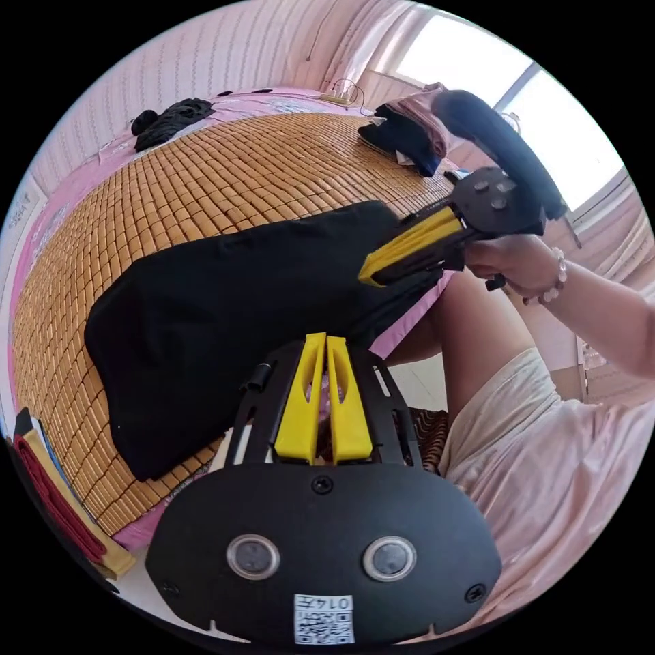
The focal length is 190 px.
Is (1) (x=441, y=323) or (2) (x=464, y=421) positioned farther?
(1) (x=441, y=323)

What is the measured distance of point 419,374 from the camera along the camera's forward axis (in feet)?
2.76

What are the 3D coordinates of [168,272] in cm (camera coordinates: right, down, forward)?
(-20.4, -7.7, 18.3)

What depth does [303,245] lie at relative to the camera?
0.803 ft

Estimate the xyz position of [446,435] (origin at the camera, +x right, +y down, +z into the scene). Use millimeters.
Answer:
(185, 162, 248)

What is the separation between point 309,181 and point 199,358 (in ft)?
1.21

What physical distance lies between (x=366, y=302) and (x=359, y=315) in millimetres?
21

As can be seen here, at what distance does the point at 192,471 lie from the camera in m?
0.15

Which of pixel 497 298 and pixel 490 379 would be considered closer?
pixel 490 379

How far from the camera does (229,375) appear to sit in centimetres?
17.7

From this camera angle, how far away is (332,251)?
0.26 m

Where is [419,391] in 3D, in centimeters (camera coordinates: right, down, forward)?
(42.0, 26.7, 82.0)

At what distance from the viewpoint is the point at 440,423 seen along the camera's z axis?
27.1 centimetres

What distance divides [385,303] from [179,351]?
0.841 ft

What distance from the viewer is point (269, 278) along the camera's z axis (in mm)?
219

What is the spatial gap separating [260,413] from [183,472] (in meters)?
0.20

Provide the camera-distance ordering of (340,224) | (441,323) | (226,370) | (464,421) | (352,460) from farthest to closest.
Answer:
(441,323), (340,224), (464,421), (226,370), (352,460)

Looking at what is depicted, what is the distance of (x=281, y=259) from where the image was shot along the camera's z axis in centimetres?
23.1

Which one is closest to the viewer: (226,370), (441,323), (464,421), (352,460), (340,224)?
(352,460)

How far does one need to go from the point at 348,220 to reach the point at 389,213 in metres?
0.10

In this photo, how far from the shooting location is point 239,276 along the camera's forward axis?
0.21 m

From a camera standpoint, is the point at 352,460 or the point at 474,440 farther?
the point at 474,440

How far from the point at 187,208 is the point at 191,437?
34.6 cm
